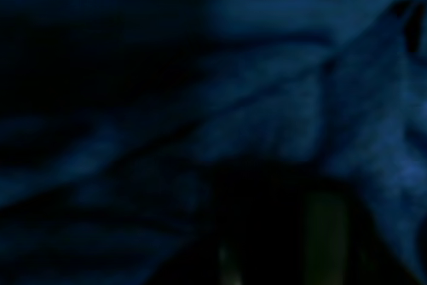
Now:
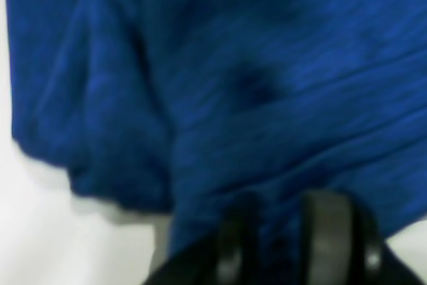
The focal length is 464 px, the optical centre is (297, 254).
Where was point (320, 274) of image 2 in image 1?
moved
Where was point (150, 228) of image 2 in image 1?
out of view
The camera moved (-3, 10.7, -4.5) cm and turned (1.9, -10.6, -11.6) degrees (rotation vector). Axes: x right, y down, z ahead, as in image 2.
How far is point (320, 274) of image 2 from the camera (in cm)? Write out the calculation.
In image 1: it moved, so can't triangulate
Depth ≈ 9.2 cm
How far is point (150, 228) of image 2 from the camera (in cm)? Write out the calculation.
In image 1: out of view, so can't triangulate
Depth ≈ 14.8 cm
